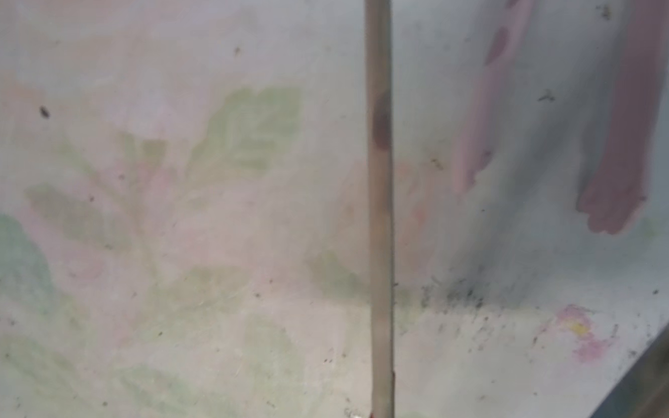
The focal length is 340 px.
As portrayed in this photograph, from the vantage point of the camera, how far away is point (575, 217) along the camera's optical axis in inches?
5.02

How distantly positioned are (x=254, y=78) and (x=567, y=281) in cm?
14.8

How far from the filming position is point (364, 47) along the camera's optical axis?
0.445 ft

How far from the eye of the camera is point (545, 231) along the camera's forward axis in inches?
5.10

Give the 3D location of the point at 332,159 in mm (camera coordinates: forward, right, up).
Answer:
(141, 0, 18)

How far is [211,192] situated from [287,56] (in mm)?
59

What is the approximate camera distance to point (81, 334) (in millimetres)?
162

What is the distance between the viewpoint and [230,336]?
0.498 ft

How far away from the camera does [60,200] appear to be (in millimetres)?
158

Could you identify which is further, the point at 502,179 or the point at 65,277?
the point at 65,277

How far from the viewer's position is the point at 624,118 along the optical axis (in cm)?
12.3

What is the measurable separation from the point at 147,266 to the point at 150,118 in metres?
0.057

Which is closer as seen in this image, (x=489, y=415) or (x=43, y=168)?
(x=489, y=415)

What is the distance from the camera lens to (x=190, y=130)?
14.8 cm

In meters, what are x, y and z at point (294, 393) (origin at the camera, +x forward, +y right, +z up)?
(0.149, -0.018, -0.079)

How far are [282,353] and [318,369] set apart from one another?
18mm

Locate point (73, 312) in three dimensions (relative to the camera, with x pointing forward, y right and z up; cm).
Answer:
(16.2, -11.5, -4.4)

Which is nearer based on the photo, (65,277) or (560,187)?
(560,187)

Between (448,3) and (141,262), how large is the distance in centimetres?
15.7

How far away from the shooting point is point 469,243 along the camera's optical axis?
13.4 centimetres

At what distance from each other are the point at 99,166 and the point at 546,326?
0.197 m
